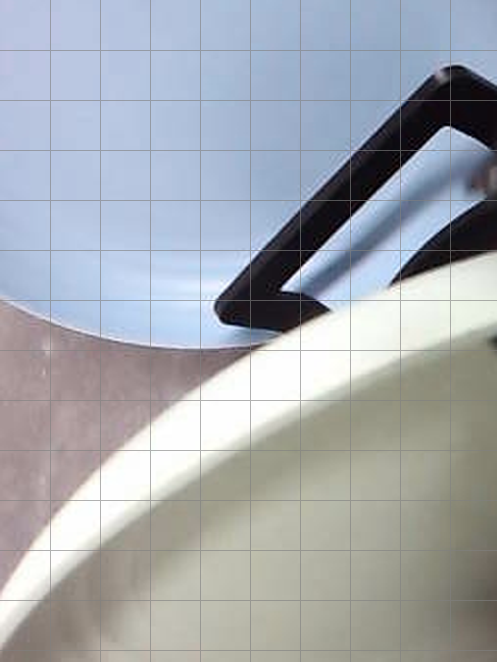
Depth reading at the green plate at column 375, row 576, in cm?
Roughly 18.7 centimeters.
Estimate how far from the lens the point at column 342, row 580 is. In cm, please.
Roughly 18.5 centimeters.
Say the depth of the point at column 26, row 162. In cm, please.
Roughly 29.3 centimeters.
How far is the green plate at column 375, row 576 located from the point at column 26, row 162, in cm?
Roughly 17.8 centimeters.
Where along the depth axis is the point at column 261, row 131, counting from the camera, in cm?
Roughly 28.5 centimeters.
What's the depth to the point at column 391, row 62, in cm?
Roughly 26.5 centimeters.
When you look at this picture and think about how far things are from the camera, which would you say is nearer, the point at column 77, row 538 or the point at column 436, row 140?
The point at column 77, row 538.
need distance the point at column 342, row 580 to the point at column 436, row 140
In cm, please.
Roughly 14.9 centimeters.
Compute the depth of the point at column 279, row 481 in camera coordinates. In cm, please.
Roughly 15.7 centimeters.
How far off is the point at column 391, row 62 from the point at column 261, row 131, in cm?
Roughly 4.8 centimeters.
